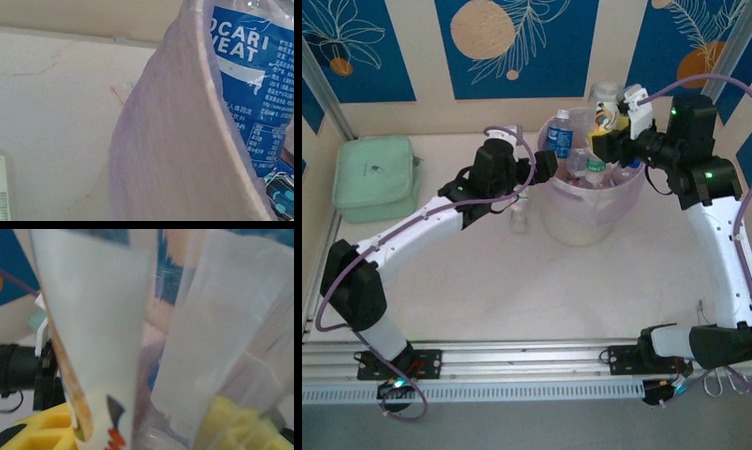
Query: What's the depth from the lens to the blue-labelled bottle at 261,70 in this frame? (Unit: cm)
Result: 14.1 cm
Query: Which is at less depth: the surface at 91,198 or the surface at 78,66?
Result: The surface at 91,198
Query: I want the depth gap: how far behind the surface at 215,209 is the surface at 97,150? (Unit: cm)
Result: 32.4 cm
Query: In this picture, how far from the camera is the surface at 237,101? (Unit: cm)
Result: 14.2 cm
